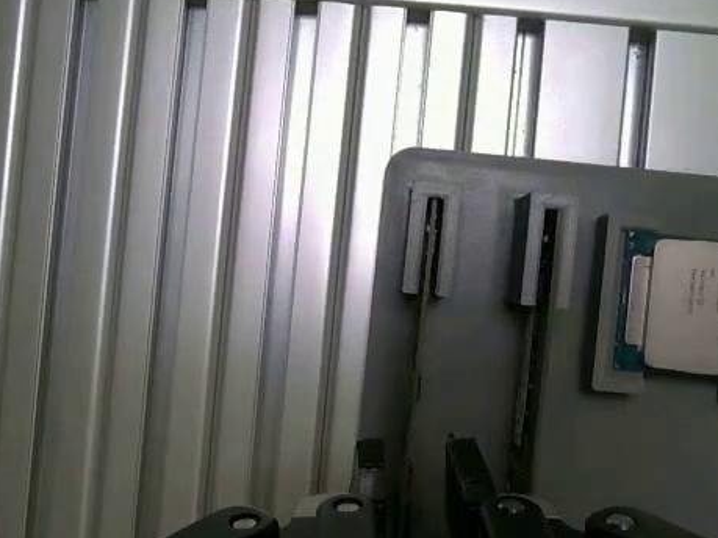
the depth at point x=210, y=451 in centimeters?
21.7
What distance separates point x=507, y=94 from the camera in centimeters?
21.5
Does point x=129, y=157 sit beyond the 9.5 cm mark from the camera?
yes
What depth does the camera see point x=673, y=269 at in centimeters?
19.4
